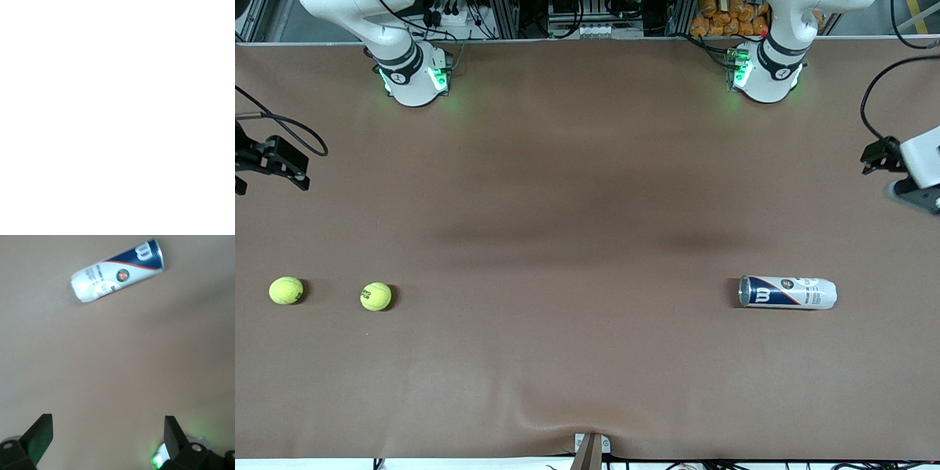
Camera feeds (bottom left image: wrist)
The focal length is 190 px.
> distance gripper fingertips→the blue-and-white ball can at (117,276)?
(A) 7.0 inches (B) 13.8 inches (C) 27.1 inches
(B) 13.8 inches
